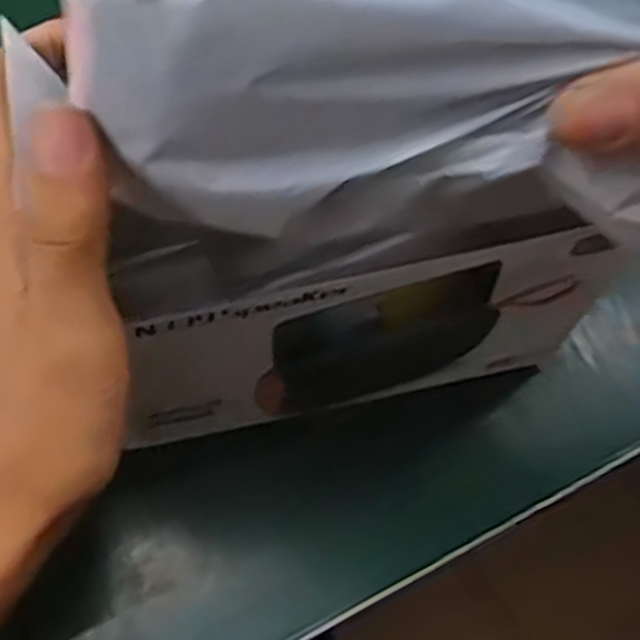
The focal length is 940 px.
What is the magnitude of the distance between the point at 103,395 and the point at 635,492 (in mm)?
1122

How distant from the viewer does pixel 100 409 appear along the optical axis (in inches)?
9.12

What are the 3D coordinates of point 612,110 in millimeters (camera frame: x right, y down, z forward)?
(60, -45, 207)

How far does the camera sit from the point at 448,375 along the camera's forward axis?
0.370m

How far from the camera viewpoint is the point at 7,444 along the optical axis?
23.6 cm

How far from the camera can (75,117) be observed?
20.1 centimetres

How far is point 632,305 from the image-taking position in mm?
530

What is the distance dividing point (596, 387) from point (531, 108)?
36.2cm

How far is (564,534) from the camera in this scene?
1.244 metres

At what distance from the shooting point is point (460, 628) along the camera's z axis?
4.112 feet

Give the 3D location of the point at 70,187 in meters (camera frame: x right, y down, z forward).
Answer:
(-0.057, -0.030, 0.205)

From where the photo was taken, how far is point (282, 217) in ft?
0.762

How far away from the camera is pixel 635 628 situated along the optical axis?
1218mm

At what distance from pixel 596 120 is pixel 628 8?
0.023m

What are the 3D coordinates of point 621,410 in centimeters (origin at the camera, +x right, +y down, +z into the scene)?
(15.8, 4.7, 54.4)

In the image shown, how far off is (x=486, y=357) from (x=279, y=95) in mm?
204

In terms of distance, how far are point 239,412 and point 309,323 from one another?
0.059m
